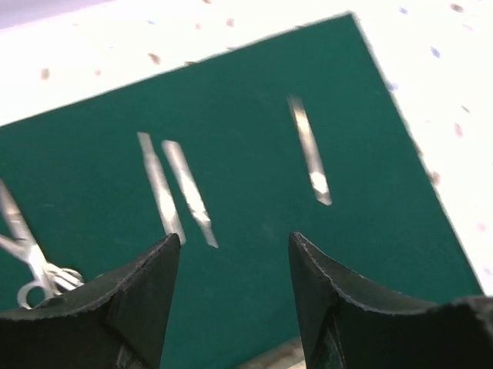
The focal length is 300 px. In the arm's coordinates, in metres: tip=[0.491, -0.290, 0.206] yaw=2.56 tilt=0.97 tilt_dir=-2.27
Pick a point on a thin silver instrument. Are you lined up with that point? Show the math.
Thin silver instrument: at (306, 138)
Where the gripper would land if it went straight down: (211, 229)
Offset right in the picture: about 0.111 m
Offset up in the picture: about 0.109 m
Picture right, in the arm's axes = (cos(yaw), sin(yaw)) = (cos(2.56), sin(2.56)) = (-0.836, 0.549)
Picture up, in the arm's axes = (-sin(yaw), cos(yaw)) = (-0.549, -0.836)
Move = offset right * picture right + offset up * picture up = 0.111 * (-0.836, 0.549) + 0.109 * (-0.549, -0.836) = (-0.153, -0.030) m
Target = tip + move = (0.491, -0.290) + (-0.153, -0.030) = (0.338, -0.320) m
Length of the move = sqrt((-0.153)^2 + (-0.030)^2) = 0.156 m
Lined up (within 0.02 m)? 0.156 >= 0.02, so no
